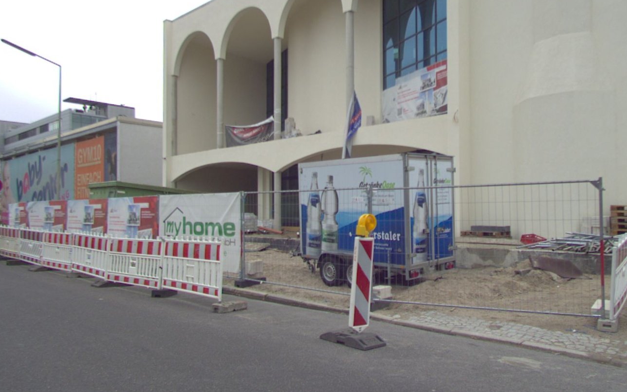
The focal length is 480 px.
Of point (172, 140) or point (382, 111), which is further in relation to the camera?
point (172, 140)

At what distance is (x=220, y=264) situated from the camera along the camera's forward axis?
7.86 m

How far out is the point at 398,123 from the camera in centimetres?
1832

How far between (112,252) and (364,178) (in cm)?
564

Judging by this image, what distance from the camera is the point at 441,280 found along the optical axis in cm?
985

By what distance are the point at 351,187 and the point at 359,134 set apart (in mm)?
7939

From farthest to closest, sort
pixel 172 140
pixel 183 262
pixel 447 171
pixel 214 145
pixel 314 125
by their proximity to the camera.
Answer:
pixel 214 145 → pixel 172 140 → pixel 314 125 → pixel 447 171 → pixel 183 262

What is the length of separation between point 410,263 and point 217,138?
21.8m

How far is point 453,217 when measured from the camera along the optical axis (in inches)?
390

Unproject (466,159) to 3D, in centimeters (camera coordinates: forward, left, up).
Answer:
(1481, -476, 111)

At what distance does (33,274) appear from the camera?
43.8ft

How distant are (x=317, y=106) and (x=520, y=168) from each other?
10.2 metres

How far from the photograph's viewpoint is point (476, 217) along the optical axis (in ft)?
48.5

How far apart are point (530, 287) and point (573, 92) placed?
5971 mm

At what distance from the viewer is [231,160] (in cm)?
2295

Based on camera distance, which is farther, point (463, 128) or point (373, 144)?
point (373, 144)

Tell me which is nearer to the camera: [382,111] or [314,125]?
[382,111]

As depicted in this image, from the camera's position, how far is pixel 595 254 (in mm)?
9936

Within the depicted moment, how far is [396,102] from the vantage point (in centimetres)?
1845

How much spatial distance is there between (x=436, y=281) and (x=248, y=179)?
21686 millimetres

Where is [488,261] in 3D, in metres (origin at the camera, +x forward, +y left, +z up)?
(11.52, -4.25, -1.52)

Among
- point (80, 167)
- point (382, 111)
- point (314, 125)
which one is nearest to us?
point (382, 111)

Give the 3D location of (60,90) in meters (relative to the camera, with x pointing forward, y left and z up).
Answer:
(23.58, 11.95, 4.86)
